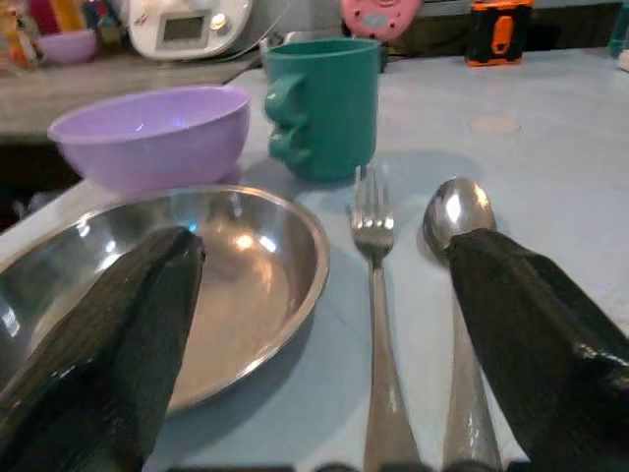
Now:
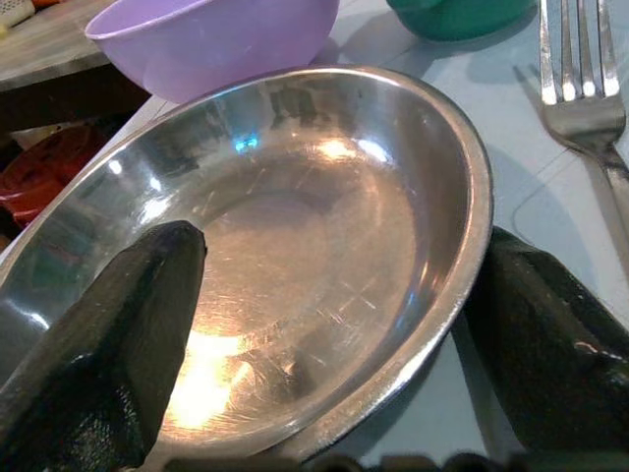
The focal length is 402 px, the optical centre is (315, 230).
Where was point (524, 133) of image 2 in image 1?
[343, 243]
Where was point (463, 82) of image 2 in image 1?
[317, 209]
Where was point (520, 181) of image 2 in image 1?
[335, 269]
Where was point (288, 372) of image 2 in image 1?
hidden
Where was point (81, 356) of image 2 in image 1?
on the gripper
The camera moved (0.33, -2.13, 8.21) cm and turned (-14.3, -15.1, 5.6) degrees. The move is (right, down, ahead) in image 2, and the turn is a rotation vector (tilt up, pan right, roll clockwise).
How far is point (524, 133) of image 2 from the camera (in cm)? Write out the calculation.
Same point in image 1: (343, 243)
Lens distortion: small
Corrected for the turn = (343, 243) rotated by (14.3, 15.1, -5.6) degrees = (453, 130)
Shift in x = 453 - 524 = -71 px
Pixels from centre = 453 - 315 = 138 px
Depth = (focal length · move right - pixels from centre · move ahead) / shift = (402 · 0.33 - 138 · 8.21) / (-71) = (132.66 - 1132.98) / (-71) = -1000.32 / (-71) = 14.1 cm
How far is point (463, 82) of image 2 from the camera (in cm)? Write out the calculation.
Same point in image 1: (317, 209)
Lens distortion: small
Corrected for the turn = (317, 209) rotated by (14.3, 15.1, -5.6) degrees = (421, 96)
Shift in x = 421 - 463 = -42 px
Pixels from centre = 421 - 315 = 106 px
Depth = (focal length · move right - pixels from centre · move ahead) / shift = (402 · 0.33 - 106 · 8.21) / (-42) = (132.66 - 870.26) / (-42) = -737.6 / (-42) = 17.6 cm
